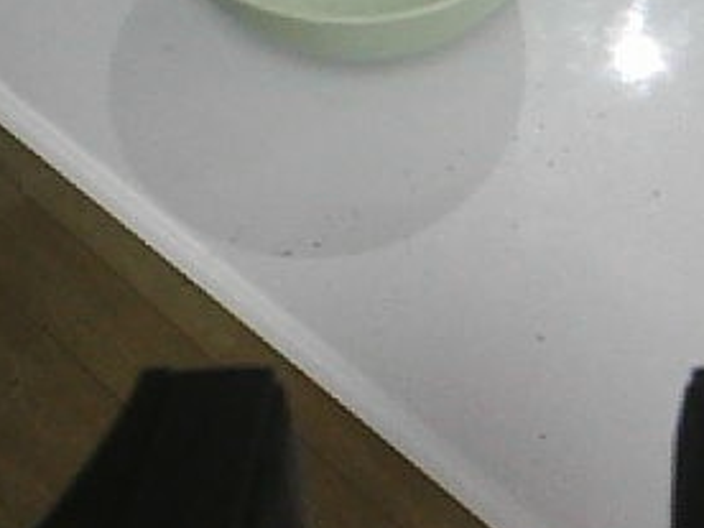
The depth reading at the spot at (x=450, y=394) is 14.6 inches.
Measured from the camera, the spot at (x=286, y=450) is 4.3 inches away.
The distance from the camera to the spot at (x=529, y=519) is 14.1 inches.
